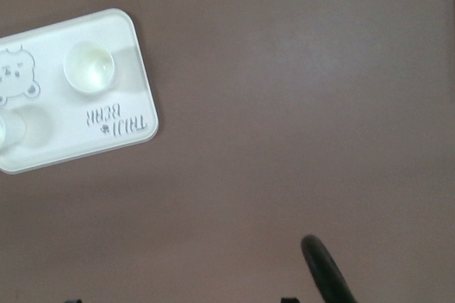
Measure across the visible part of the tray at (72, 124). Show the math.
Real size: about 22.5 cm
Opposite edges: (42, 28), (76, 157)
Size in the image = sqrt((76 - 42)^2 + (157 - 28)^2) = 133 px
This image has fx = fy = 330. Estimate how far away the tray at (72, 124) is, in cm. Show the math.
Depth = focal length * real size / size in the image = 330 * 22.5 / 133 = 55.8 cm
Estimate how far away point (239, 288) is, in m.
0.649
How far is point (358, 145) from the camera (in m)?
0.591
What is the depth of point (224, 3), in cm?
54.8
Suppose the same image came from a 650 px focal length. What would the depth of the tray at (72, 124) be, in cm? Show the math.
Depth = focal length * real size / size in the image = 650 * 22.5 / 133 = 110.0 cm
